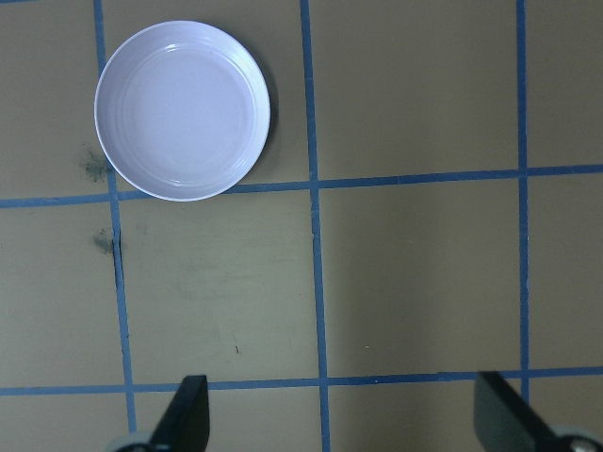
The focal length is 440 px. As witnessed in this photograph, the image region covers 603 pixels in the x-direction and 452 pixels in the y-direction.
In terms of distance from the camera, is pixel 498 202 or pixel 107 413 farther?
pixel 107 413

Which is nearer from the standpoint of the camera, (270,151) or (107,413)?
(270,151)

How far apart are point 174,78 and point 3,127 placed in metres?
0.22

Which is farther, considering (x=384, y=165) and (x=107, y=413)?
(x=107, y=413)

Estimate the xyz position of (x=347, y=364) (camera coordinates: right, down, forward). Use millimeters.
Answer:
(49, 172, 529)

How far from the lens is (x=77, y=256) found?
20.96 inches

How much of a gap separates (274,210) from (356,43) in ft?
0.70

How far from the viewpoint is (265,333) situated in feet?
1.74

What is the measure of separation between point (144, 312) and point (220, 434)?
0.18 metres

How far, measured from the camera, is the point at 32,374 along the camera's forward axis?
546 millimetres

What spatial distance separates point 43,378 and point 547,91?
2.295 feet

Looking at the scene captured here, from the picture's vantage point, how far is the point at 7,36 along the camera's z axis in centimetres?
51.5

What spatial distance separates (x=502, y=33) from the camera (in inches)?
19.37

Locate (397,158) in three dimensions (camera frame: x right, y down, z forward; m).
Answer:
(0.105, -0.075, 0.508)

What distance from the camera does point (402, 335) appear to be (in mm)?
524

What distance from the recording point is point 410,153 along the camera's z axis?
1.662ft

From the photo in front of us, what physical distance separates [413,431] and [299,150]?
0.37 metres

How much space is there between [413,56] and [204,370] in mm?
448

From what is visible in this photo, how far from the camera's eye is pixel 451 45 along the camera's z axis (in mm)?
495

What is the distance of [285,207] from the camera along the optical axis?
51.7cm

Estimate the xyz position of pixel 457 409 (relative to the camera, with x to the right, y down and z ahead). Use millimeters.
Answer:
(183, 226, 528)
